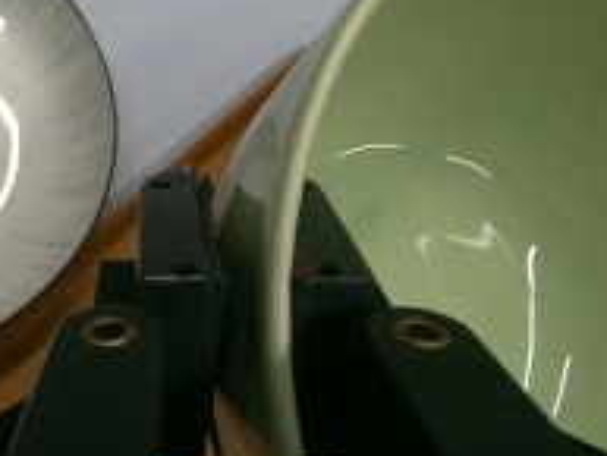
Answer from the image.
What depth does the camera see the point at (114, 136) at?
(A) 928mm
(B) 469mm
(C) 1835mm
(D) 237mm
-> (D)
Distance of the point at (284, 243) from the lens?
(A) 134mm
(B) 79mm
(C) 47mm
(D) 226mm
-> (B)
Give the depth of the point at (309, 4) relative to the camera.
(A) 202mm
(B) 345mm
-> (B)
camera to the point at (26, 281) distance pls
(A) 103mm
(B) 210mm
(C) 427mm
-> (B)
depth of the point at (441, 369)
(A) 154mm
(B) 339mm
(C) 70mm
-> (C)
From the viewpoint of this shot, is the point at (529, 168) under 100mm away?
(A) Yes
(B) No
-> (B)
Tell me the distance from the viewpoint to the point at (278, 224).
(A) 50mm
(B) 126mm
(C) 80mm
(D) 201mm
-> (C)
